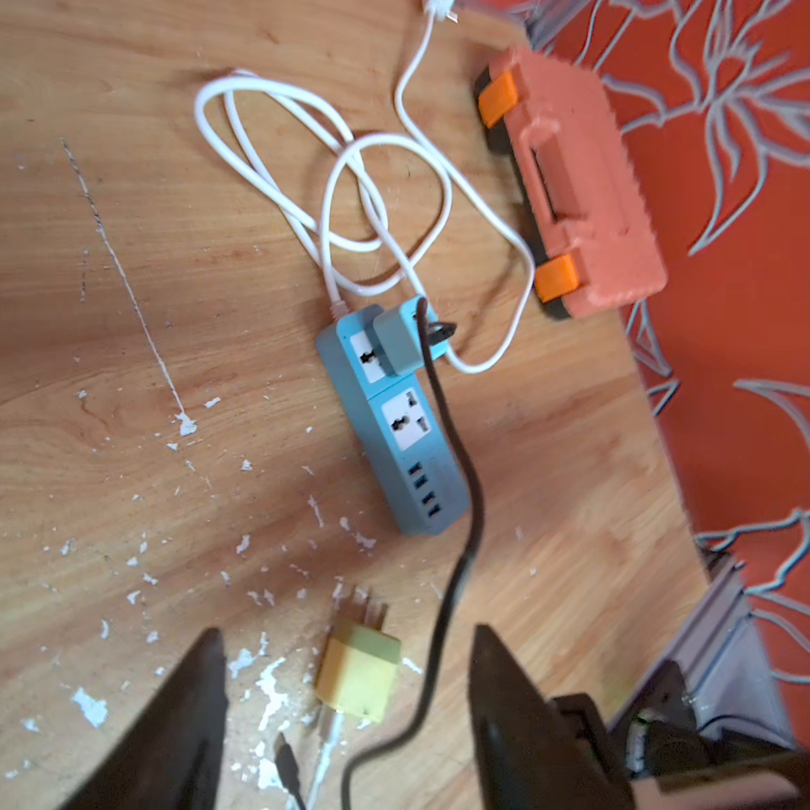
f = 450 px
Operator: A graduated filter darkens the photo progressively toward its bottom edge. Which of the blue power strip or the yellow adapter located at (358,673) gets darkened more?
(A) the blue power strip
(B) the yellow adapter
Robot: B
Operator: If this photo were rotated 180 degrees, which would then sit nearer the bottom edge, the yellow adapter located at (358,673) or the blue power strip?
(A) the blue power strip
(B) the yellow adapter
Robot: A
